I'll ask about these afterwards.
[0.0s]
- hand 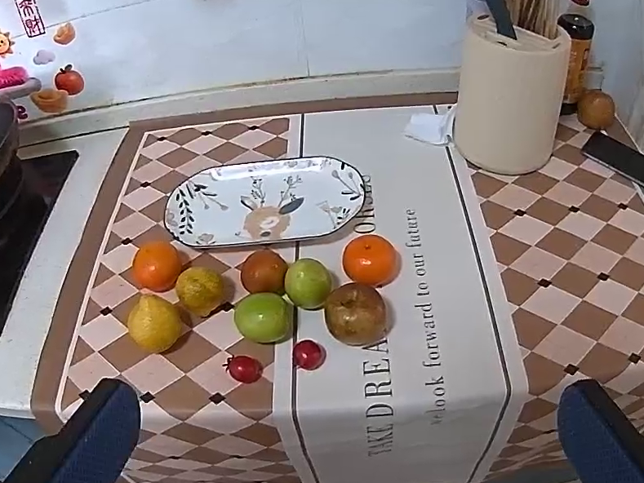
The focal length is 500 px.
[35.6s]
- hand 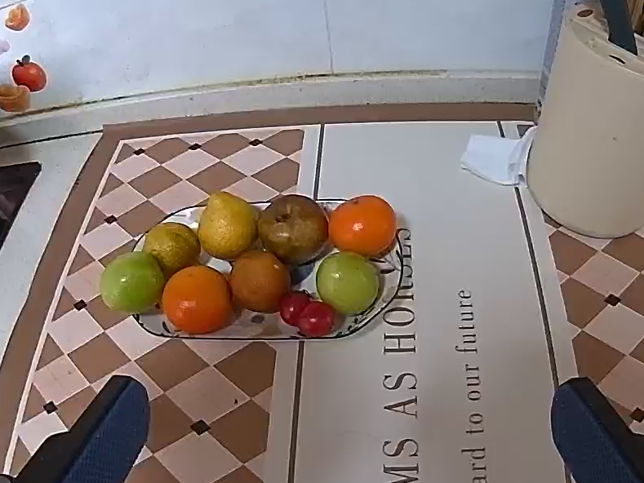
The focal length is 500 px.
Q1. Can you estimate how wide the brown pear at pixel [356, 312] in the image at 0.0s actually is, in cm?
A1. Just about 6.7 cm.

